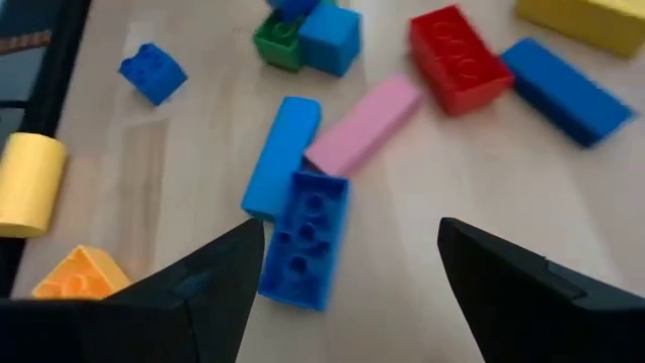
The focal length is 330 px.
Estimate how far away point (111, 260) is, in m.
0.18
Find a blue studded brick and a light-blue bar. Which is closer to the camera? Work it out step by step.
Blue studded brick: pixel (304, 239), depth: about 16.1 cm
Light-blue bar: pixel (280, 155), depth: about 18.6 cm
Depths: 16.1 < 18.6
Answer: blue studded brick
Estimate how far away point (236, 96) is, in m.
0.23
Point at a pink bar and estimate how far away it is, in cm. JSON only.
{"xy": [363, 125], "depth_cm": 18.6}
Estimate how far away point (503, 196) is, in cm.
17.3
